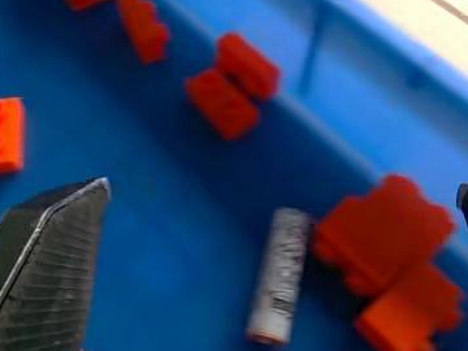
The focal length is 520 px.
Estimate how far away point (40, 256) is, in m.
0.069
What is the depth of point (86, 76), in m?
0.225
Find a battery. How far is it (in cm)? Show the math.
Location: (276, 297)
Endpoints: (266, 341), (295, 209)
Span in pixels = sqrt((295 - 266)^2 + (341 - 209)^2) = 135 px
Physical span: about 4.7 cm
Distance = focal length * physical span / span in pixels = 520 * 4.7 / 135 = 18.1 cm
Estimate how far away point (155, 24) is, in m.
0.229
